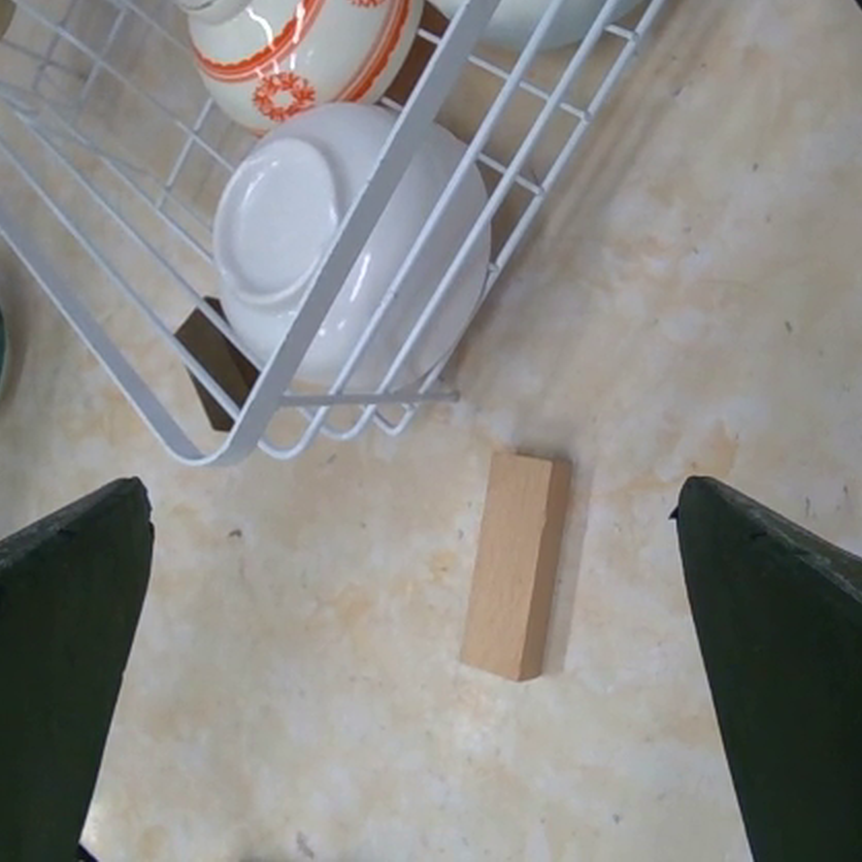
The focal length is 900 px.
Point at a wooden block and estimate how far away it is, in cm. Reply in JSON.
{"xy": [531, 481], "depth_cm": 30.5}
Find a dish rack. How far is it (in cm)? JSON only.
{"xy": [93, 166], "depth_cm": 52.5}
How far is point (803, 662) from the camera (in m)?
0.10
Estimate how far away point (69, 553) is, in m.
0.11
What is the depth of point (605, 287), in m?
0.32
